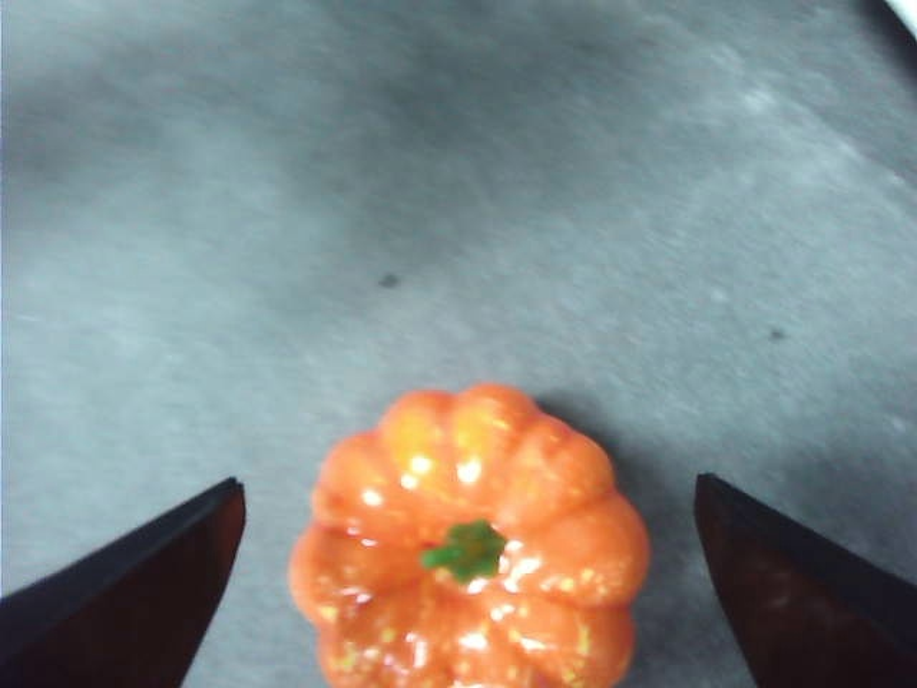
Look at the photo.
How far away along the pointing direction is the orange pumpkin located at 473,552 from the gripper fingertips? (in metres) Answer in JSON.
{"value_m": 0.007}
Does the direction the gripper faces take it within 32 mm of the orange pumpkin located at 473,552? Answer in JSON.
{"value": true}
